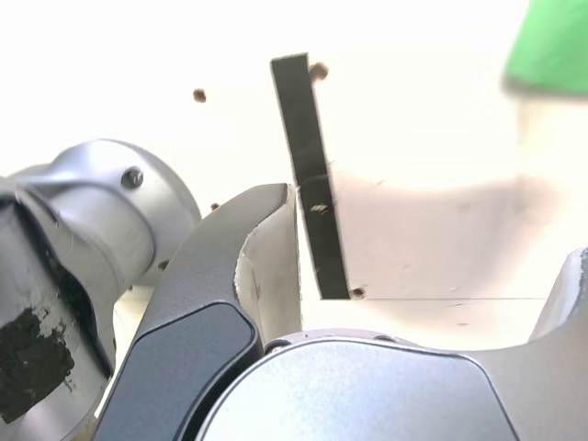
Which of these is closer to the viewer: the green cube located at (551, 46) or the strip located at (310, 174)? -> the green cube
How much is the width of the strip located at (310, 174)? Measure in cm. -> 1.8 cm
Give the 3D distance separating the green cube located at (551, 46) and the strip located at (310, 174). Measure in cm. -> 11.8 cm
